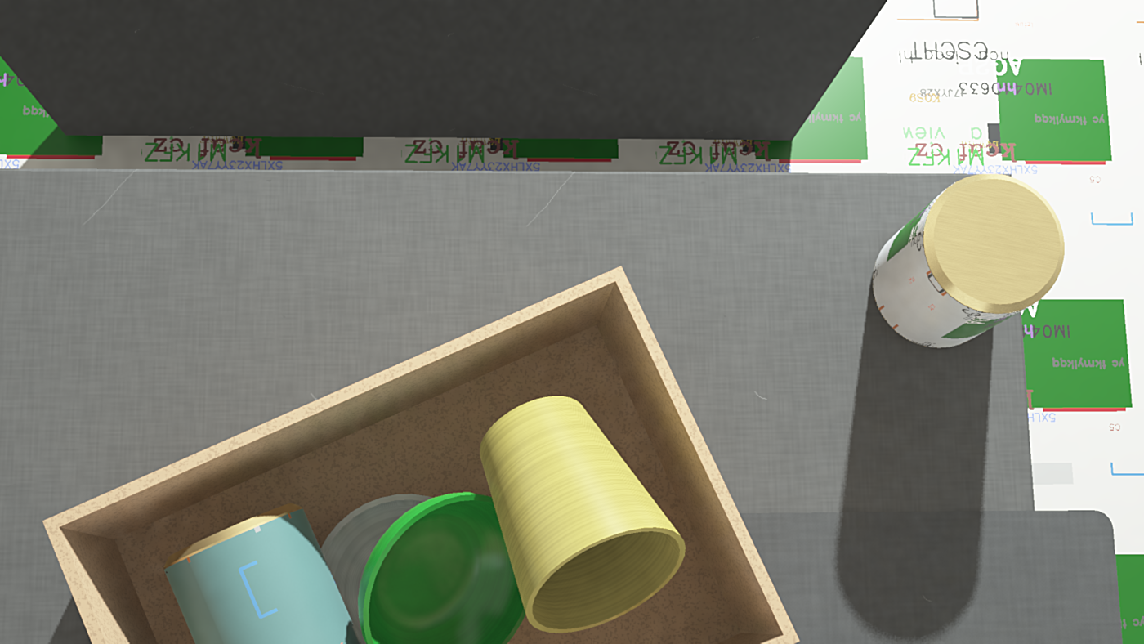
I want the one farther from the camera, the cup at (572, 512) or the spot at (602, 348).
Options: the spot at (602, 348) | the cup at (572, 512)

the spot at (602, 348)

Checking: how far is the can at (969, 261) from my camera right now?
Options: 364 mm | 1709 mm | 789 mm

789 mm

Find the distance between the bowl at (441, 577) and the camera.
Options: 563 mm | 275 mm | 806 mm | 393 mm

806 mm

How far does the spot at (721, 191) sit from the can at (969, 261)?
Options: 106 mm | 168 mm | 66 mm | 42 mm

168 mm

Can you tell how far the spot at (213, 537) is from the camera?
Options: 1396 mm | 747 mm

747 mm

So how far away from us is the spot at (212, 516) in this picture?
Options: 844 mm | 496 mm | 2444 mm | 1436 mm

844 mm

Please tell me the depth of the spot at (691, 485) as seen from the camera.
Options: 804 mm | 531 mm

804 mm

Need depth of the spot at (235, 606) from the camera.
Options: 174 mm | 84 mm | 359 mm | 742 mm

742 mm

